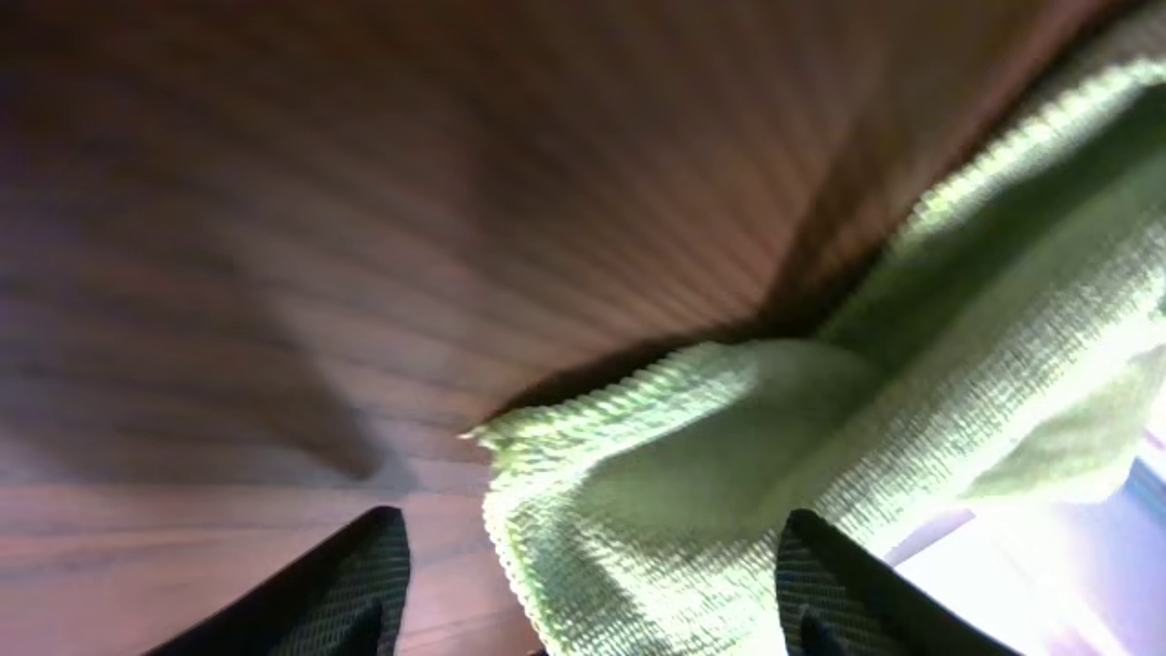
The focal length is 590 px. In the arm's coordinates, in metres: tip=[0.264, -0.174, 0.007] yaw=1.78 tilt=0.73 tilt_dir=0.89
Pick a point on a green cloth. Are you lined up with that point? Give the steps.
Green cloth: pixel (966, 392)
Spot straight below the gripper: (545, 470)
Gap right in the picture ≈ 0.069 m
Gap up in the picture ≈ 0.008 m
Picture right, in the arm's axes = (cos(yaw), sin(yaw)) = (cos(1.78), sin(1.78)) = (-0.208, 0.978)
Picture up, in the arm's axes = (-sin(yaw), cos(yaw)) = (-0.978, -0.208)
Move = gap right * picture right + gap up * picture up = 0.069 * (-0.208, 0.978) + 0.008 * (-0.978, -0.208) = (-0.022, 0.066) m
New position = tip + move = (0.264, -0.174) + (-0.022, 0.066) = (0.242, -0.108) m
Distance to move = sqrt((-0.022)^2 + 0.066^2) = 0.070 m
Lined up (within 0.02 m)? 0.070 >= 0.02, so no
